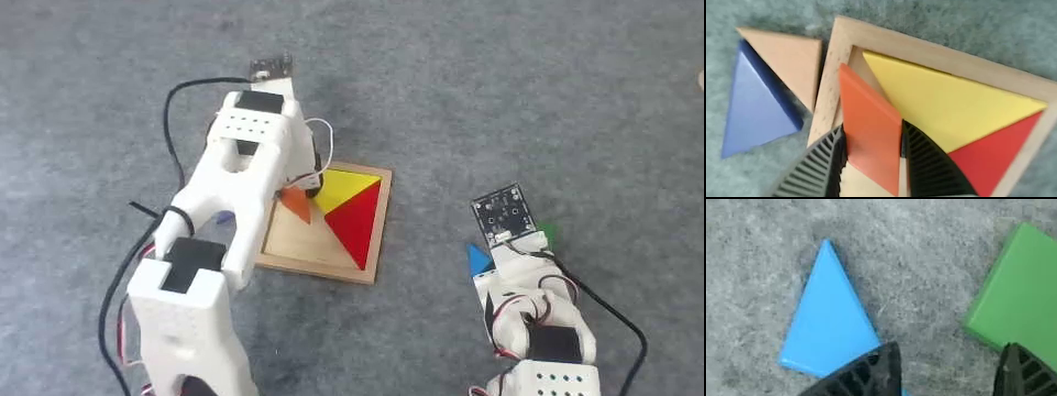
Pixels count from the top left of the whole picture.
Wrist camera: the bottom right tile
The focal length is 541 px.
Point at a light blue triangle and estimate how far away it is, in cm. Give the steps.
Pixel: (831, 324)
Edges: (798, 300), (873, 327)
Apparent size = sqrt((873 - 798)**2 + (327 - 300)**2) = 80 px
Actual size ~ 2.0 cm
Distance from the camera = focal length * actual size / apparent size = 541 * 2.0 / 80 = 13.5 cm
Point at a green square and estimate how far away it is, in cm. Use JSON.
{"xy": [1045, 301], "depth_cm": 15.3}
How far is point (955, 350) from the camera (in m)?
0.154
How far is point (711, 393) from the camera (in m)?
0.137
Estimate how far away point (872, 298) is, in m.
0.151
